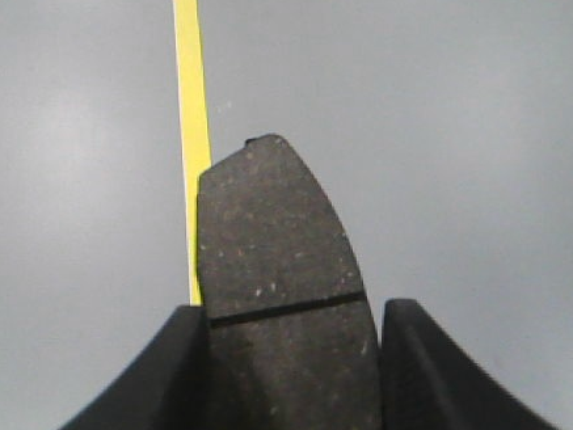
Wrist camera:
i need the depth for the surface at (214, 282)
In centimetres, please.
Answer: 12.6 centimetres
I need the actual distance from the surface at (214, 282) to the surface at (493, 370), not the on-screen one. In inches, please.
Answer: 96.8 inches
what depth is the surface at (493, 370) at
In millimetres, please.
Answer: 2395 millimetres
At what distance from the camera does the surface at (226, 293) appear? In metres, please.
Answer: 0.124 metres
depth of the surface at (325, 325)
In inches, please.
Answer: 4.7 inches
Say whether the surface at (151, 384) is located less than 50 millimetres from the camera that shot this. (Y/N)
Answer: N
